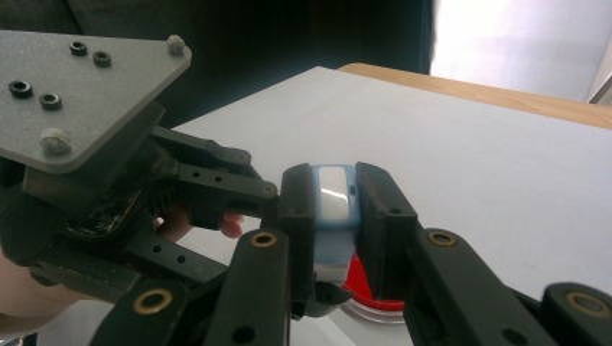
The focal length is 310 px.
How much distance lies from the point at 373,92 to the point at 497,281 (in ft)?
1.464

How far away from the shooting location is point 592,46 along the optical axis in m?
1.223

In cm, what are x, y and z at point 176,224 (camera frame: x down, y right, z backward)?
(2.9, -7.1, -17.3)

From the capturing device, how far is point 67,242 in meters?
0.109

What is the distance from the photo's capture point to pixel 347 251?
94 millimetres

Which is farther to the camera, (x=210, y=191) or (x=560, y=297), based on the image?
(x=210, y=191)

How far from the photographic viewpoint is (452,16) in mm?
1496

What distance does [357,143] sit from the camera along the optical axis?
0.369 meters

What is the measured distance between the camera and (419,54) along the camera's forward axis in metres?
1.340

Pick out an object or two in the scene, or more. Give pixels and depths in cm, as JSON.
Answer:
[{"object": "red disc", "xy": [358, 283], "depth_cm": 20.6}]

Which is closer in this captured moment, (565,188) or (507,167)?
(565,188)

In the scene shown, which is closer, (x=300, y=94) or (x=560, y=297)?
(x=560, y=297)

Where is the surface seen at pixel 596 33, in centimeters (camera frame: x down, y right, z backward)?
(-53.3, 111.8, -119.9)

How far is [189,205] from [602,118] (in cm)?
45.8

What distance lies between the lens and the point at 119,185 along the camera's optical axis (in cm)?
12.0

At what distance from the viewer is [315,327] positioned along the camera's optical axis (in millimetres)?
199

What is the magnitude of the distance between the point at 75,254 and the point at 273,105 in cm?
41.0

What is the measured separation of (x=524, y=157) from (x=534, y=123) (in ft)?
0.238
